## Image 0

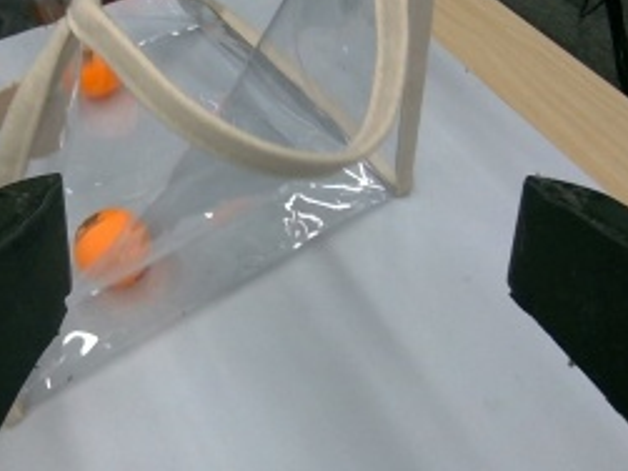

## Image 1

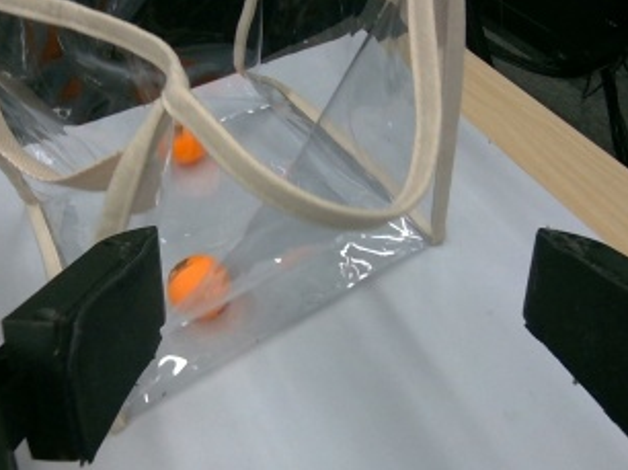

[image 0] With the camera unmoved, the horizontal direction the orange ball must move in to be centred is right.
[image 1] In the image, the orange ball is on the left.
